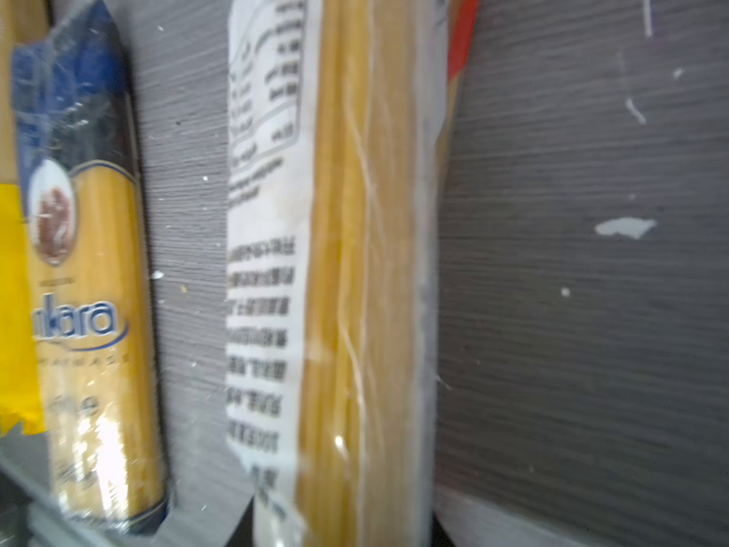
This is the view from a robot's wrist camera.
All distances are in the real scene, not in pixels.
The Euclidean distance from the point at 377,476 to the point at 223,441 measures 143 mm.
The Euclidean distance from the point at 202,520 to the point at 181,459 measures 34 mm.
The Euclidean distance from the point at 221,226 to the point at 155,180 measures 57 mm.
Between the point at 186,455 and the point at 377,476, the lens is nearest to the point at 377,476.
